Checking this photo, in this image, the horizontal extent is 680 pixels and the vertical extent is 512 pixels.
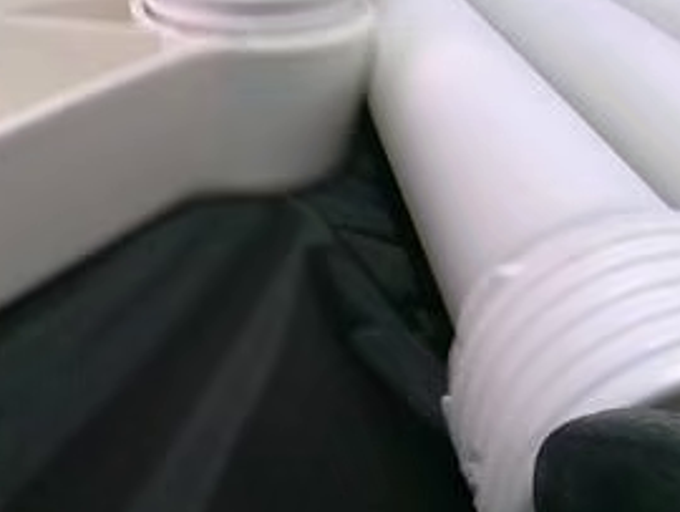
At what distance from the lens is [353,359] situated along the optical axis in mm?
195

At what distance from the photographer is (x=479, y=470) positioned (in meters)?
0.125

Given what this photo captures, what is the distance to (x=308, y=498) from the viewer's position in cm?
15.7

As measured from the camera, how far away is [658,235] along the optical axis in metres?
0.134

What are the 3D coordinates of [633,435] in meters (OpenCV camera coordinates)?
(0.025, 0.016, 0.093)

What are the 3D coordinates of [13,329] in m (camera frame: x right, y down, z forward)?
(-0.062, 0.014, 0.188)

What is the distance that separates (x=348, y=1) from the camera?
0.237 m

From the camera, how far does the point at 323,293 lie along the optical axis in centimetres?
21.2

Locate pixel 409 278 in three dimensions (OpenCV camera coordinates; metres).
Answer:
(0.014, 0.005, 0.222)

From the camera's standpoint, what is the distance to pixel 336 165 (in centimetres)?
26.1

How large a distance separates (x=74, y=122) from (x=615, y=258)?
0.328ft

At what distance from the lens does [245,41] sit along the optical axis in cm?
22.5

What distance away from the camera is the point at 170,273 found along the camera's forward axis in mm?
210

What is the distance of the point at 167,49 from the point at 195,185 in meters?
0.032
